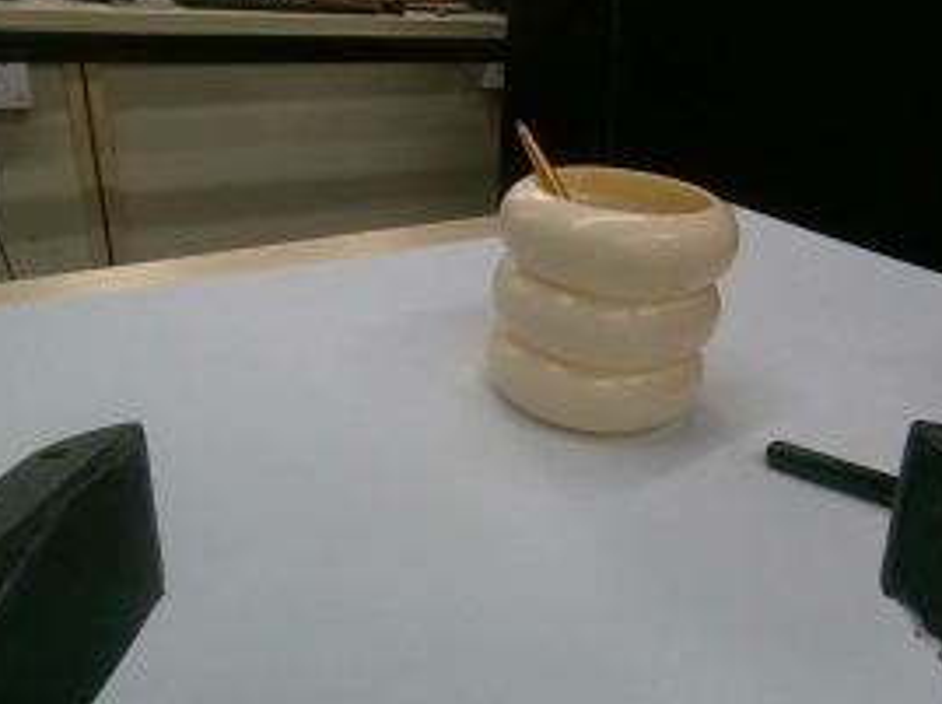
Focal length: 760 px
[INFO] estimated width of the cream ribbed holder at [618, 257]: 9.6 centimetres
